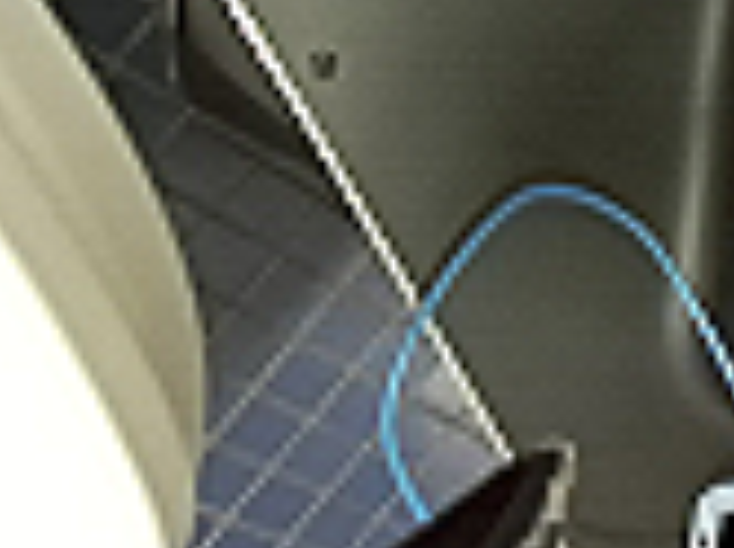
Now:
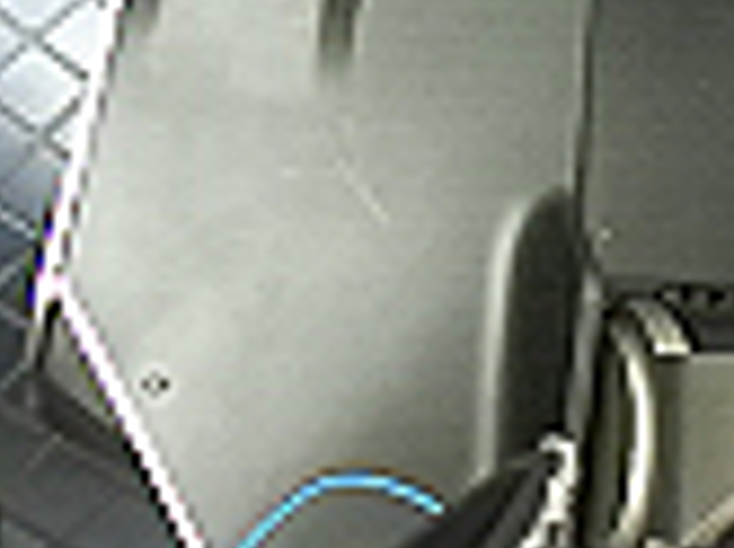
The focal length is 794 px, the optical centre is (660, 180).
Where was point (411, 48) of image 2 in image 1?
out of view
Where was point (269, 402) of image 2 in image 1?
[452, 91]
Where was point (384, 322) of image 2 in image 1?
[579, 2]
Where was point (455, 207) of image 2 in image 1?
out of view
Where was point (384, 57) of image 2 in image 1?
out of view
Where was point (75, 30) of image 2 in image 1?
out of view
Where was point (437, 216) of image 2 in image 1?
out of view
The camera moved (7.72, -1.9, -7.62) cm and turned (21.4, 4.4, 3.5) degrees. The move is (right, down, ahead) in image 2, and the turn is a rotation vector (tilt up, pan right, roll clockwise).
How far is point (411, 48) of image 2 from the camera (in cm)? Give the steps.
In image 1: out of view, so can't triangulate
Estimated depth ≈ 41.1 cm
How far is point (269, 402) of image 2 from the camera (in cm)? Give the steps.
In image 1: (452, 91)
Lens distortion: small
Without the rotation = (452, 91) rotated by (-21.4, -4.4, -3.5) degrees = (381, 410)
Shift in x = 381 - 269 = 112 px
Pixels from centre = 381 - 660 = -279 px
Depth = (focal length * move right - pixels from centre * move ahead) / shift = (794 * 7.72 - (-279) * (-7.62)) / 112 = (6129.68 - 2125.98) / 112 = 4003.7 / 112 = 35.7 cm
